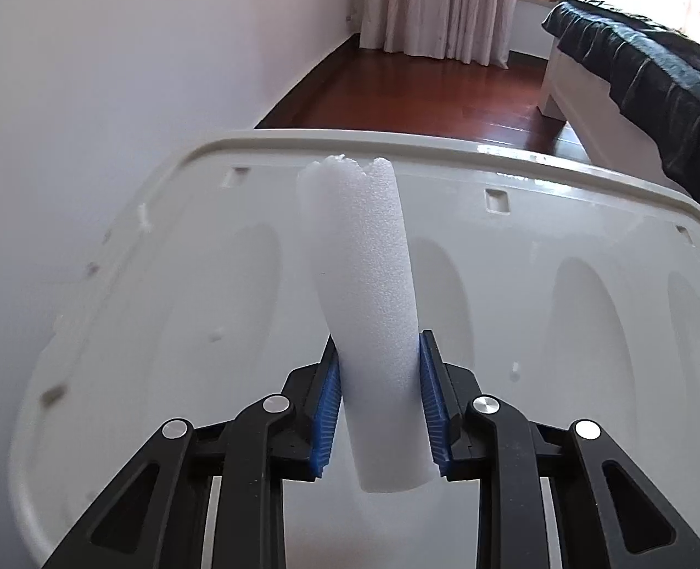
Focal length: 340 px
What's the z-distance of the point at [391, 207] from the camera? ~10.0 cm
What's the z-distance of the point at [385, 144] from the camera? ~28.9 cm
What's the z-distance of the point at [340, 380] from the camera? ~10.8 cm
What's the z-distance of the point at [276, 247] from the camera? ~23.3 cm
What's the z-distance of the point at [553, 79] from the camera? ~91.8 cm
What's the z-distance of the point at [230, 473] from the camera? ~5.6 cm
